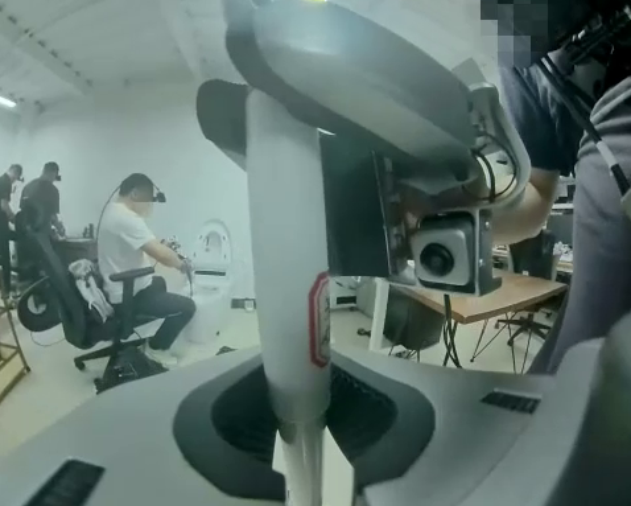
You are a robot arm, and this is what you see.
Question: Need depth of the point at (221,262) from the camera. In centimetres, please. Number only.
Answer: 168.5

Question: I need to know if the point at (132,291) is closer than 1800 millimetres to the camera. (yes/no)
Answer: Yes

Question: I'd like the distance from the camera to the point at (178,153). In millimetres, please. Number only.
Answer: 1749

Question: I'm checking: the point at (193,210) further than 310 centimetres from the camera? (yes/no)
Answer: No

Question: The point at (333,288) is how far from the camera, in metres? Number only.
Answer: 2.313

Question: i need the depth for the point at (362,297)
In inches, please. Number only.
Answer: 90.7

